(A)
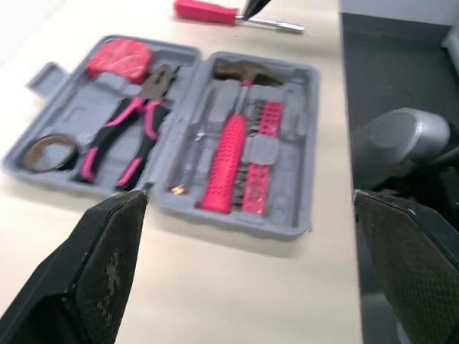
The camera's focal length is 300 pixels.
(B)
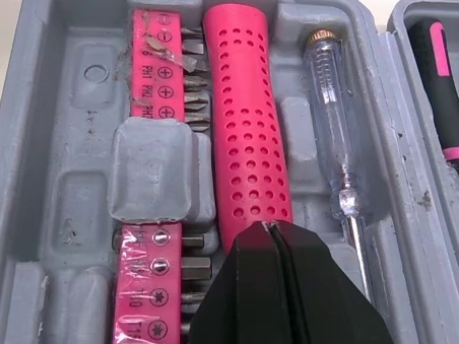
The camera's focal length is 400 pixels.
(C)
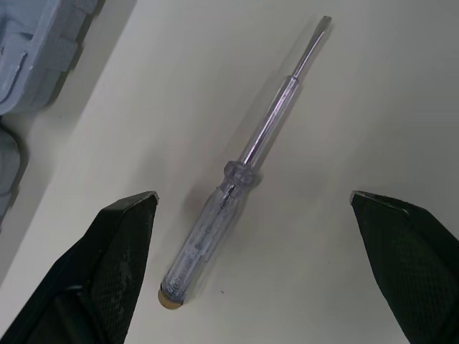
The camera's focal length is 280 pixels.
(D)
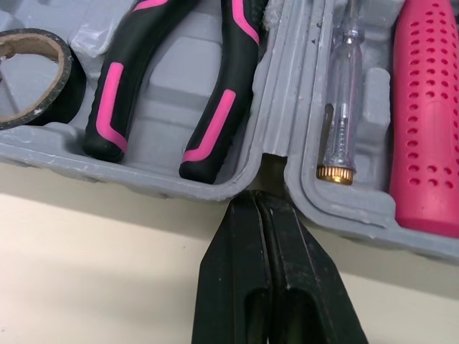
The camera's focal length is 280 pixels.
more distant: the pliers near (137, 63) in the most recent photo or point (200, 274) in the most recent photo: the pliers near (137, 63) in the most recent photo
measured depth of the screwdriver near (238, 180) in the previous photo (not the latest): 109 mm
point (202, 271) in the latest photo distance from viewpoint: 61 mm
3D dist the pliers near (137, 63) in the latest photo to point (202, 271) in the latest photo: 79 mm
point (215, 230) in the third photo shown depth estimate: 113 mm
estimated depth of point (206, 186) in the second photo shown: 112 mm
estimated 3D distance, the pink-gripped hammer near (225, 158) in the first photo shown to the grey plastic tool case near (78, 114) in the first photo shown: 152 mm
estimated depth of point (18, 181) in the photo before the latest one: 135 mm
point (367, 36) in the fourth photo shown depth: 120 mm
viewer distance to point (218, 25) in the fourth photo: 119 mm
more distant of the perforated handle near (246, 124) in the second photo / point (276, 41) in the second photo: point (276, 41) in the second photo
